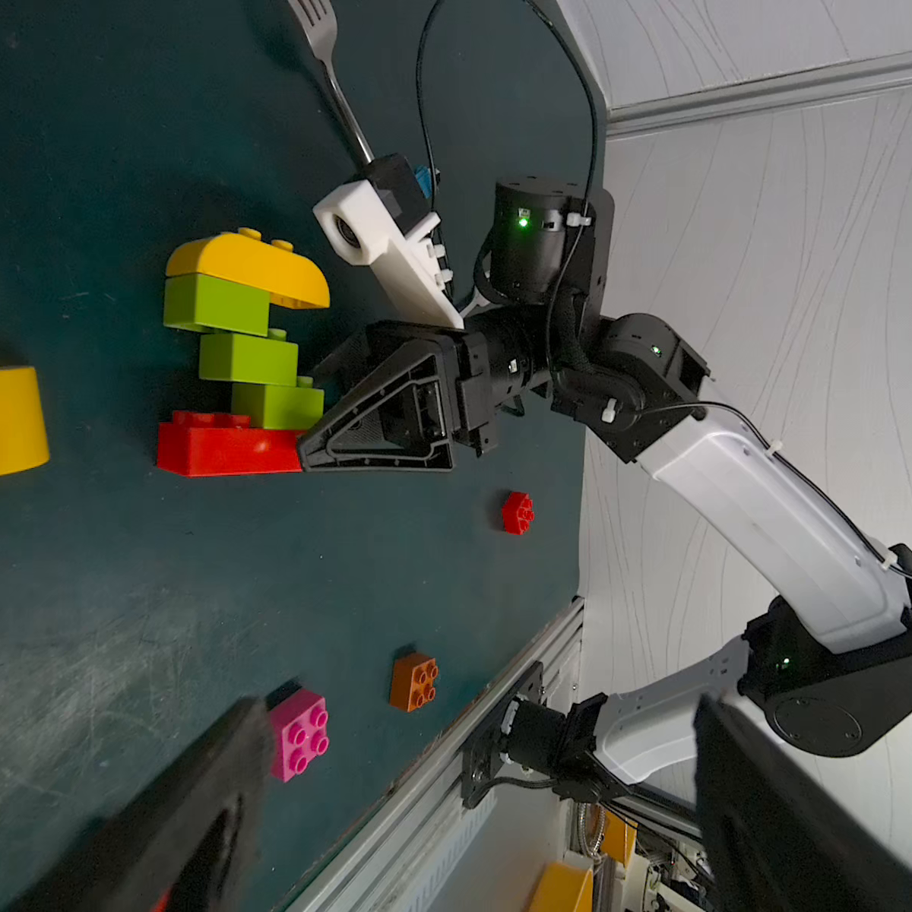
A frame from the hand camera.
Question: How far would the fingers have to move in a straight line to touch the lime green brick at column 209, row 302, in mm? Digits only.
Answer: 194

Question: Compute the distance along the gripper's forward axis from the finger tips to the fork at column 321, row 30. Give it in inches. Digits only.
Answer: 10.5

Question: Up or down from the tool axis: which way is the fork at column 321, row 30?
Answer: up

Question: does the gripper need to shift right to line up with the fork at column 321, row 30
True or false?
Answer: False.

